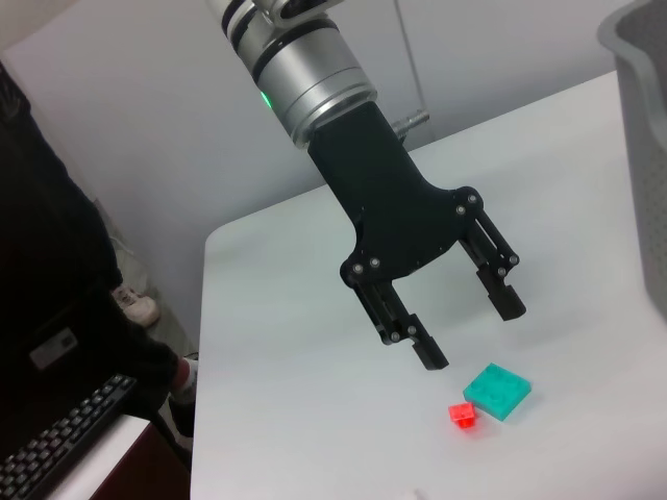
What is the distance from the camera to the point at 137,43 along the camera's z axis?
0.672 metres

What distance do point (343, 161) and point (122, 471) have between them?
0.637 m

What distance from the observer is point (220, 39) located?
67.7 centimetres

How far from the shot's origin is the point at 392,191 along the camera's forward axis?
354 mm

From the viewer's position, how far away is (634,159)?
372 mm

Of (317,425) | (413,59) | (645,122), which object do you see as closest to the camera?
(645,122)

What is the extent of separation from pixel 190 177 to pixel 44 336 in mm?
242

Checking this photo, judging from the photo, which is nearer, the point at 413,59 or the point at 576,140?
the point at 576,140

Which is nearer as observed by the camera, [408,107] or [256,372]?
[256,372]

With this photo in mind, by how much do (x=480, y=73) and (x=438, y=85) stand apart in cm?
5.2

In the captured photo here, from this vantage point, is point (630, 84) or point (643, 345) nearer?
point (630, 84)

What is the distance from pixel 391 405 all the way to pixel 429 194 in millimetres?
171

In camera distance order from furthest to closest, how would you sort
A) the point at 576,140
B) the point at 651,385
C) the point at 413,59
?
the point at 413,59 → the point at 576,140 → the point at 651,385

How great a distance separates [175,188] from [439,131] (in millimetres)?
330

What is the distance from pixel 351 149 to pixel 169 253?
505mm

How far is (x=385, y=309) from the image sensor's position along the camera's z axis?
0.361 m

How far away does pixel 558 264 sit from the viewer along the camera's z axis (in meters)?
0.502

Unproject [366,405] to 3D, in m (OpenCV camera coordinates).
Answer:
(0.019, 0.111, 0.459)

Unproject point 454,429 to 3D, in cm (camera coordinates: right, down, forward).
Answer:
(7.6, 11.6, 41.6)

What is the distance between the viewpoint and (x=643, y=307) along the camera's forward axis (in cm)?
43.9

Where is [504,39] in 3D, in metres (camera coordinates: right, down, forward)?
(0.190, -0.246, 0.732)

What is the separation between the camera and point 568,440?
0.381 m

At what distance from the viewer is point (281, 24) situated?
1.147 feet
